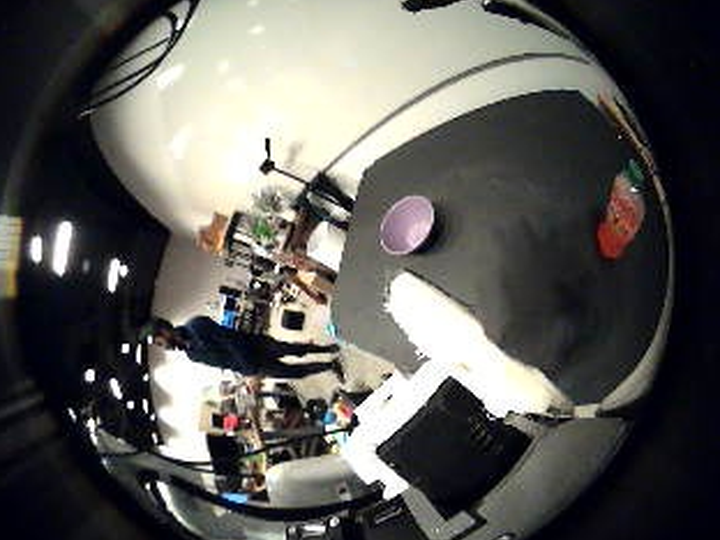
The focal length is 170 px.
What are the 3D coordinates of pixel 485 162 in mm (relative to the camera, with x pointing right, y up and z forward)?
(368, 311, 404)

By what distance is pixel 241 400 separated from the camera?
1526 mm

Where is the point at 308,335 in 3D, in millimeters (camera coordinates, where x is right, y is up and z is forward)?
(-806, -1031, 2660)

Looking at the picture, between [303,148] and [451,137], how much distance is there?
2.575 ft

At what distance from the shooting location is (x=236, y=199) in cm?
152.9

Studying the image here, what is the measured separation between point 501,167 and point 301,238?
136.2 centimetres

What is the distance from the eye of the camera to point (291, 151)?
2.973 ft

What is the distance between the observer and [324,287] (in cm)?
204.5

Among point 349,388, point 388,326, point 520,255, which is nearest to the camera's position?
point 520,255

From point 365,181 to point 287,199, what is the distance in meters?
0.840

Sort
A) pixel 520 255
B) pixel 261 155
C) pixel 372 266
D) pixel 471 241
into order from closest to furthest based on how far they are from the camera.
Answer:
pixel 520 255 → pixel 471 241 → pixel 372 266 → pixel 261 155

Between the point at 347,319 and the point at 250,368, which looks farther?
the point at 250,368

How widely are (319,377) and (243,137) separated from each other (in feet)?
8.292

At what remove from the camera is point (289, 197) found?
4.591 ft

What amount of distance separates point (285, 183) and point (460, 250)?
1.302m

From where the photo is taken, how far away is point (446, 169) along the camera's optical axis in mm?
515

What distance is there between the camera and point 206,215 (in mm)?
2009

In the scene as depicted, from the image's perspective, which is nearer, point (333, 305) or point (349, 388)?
point (333, 305)

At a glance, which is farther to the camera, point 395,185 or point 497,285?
point 395,185

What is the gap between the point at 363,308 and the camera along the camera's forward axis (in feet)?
1.995

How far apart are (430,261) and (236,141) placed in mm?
1295

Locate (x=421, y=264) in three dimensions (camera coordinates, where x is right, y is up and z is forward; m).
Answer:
(0.171, 0.016, 0.490)

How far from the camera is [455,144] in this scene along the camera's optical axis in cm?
50.9
